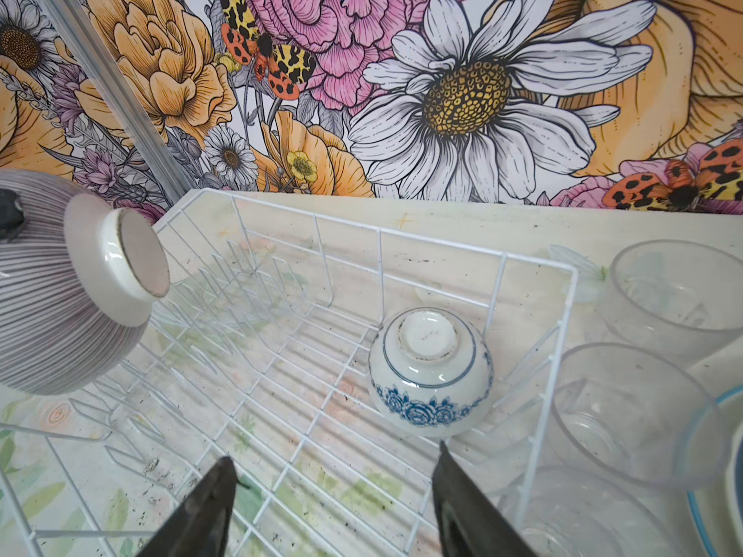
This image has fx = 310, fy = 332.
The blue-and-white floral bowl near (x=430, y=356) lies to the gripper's right.
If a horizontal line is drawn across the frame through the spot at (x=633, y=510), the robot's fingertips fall above it.
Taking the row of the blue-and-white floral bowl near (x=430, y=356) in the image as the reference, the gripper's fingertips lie below it.
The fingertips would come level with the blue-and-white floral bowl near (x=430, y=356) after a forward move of 5 in.
